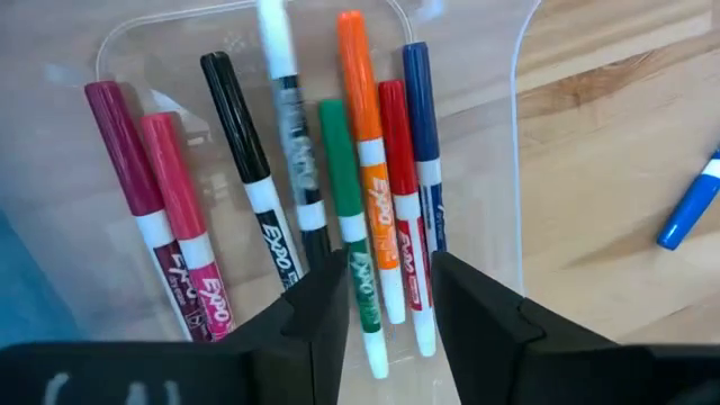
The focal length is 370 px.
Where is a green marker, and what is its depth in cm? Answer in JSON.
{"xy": [335, 134], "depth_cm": 14.5}
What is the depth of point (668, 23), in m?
0.177
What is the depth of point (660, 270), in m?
0.233
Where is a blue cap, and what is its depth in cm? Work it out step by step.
Position in the image: (416, 60)
Edge pixels: (414, 42), (427, 160)
Size in the image = √((427 − 414)² + (160 − 42)²) = 119 px
Physical size ≈ 4.6 cm
Depth = focal length × physical size / size in the image = 370 × 4.6 / 119 = 14.3 cm
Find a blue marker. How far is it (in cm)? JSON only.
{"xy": [676, 235], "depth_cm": 21.2}
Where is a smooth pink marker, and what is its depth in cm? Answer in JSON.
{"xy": [165, 156], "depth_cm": 13.0}
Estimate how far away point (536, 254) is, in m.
0.204
